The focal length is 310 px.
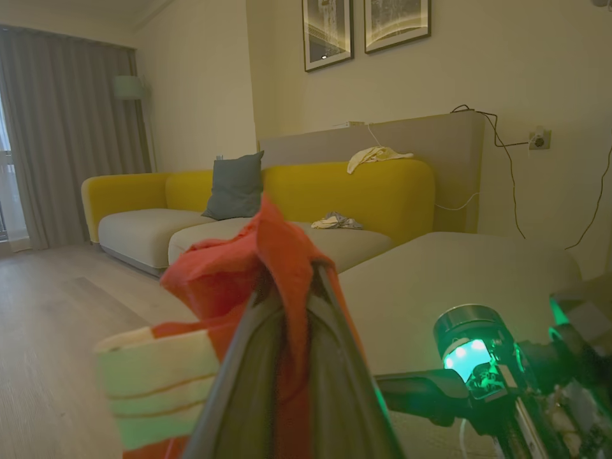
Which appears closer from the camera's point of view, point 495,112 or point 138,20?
point 495,112

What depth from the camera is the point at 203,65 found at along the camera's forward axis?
2.698 meters

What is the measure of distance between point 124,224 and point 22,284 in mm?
735

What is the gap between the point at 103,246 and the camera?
7.936 ft

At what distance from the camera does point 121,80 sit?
3216 millimetres

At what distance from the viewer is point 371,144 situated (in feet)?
5.773

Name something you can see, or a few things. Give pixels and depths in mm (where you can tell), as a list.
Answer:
- yellow sofa [342,185]: 1596 mm
- cloth [227,275]

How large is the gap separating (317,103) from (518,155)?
54.21 inches

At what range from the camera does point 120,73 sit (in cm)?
331.1

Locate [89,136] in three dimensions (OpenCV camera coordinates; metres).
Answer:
(-2.239, -0.959, 3.126)

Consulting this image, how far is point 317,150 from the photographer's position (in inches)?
78.64

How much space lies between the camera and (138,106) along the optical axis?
3486 millimetres

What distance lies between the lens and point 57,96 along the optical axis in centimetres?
288.1

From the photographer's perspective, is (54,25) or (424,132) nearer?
(424,132)

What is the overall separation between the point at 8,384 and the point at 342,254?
1.224 metres

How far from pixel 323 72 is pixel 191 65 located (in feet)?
4.477

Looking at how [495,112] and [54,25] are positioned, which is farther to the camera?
[54,25]

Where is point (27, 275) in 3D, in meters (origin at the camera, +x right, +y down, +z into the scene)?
(-1.946, 0.325, 2.108)
